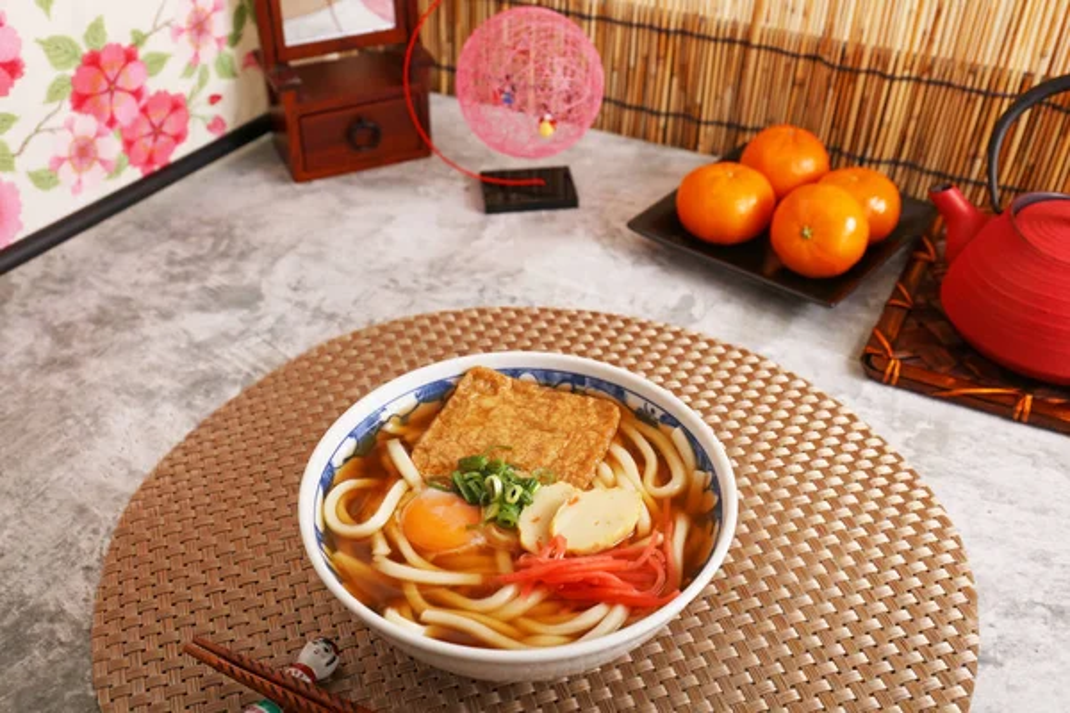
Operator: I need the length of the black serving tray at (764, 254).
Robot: Approximately 18.6 centimeters
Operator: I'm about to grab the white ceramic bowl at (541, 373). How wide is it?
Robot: Approximately 18.5 centimeters
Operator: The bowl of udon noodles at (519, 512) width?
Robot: Approximately 18.2 centimeters
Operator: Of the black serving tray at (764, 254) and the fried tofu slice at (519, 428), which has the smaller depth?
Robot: The fried tofu slice
